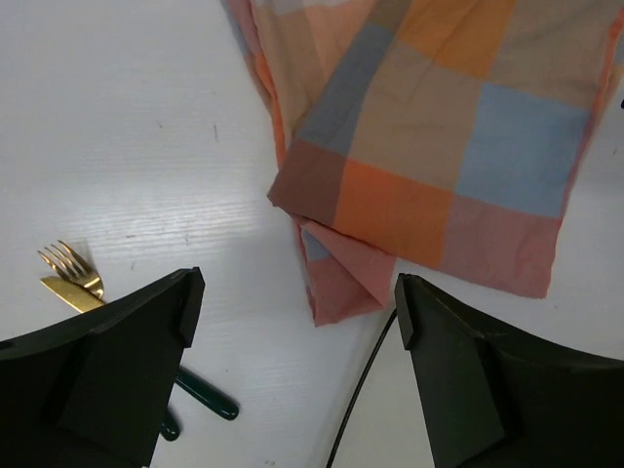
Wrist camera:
How should I move, left or right, to get my gripper in line with the dark green handle at 211,397? Reply in plain English. -> Going by the photo, left.
Estimate the camera's range to the dark green handle at 211,397. Reply in plain English. -> The depth is 12.9 inches.
Could you work out how far sideways the hand needs to shift to line up with the fork at 74,270? Reply in plain English. -> Approximately 7.5 inches left.
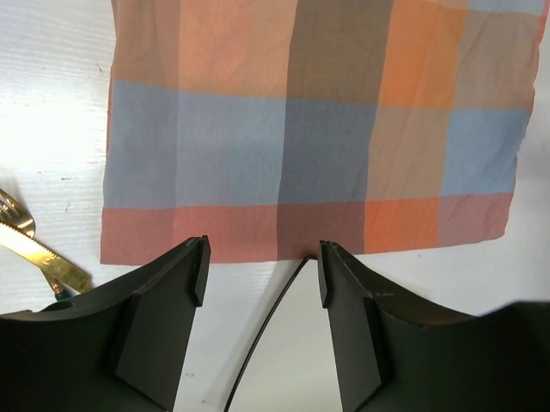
How should I move, left or right, to get my gripper in line with the fork at 14,215? Reply in plain English. -> Going by the photo, left.
Estimate the camera's range to the cloth at 278,126. Reply in plain English. -> The depth is 12.5 inches.
Could you work out how far sideways the hand needs to shift to line up with the cloth at 278,126? Reply in plain English. -> Approximately 0.3 inches right.
